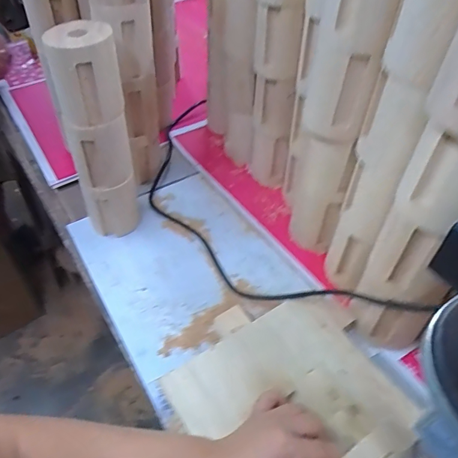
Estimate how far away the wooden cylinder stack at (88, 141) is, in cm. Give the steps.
Edges: (74, 20), (124, 235)
Actual span ≈ 30.3 cm
Span in pixels = sqrt((124 - 74)^2 + (235 - 20)^2) = 221 px
Focal length ≈ 410 px
Distance = focal length * actual span / span in pixels = 410 * 30.3 / 221 = 56.2 cm
